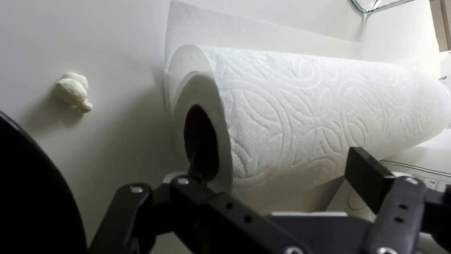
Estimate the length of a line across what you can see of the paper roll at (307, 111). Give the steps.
Real size ≈ 9.7 cm
Edges: (300, 191), (312, 56)
Size in pixels = sqrt((312 - 300)^2 + (191 - 56)^2) = 136 px
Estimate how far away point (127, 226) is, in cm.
8.7
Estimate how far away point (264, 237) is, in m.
0.074
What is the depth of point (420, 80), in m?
0.249
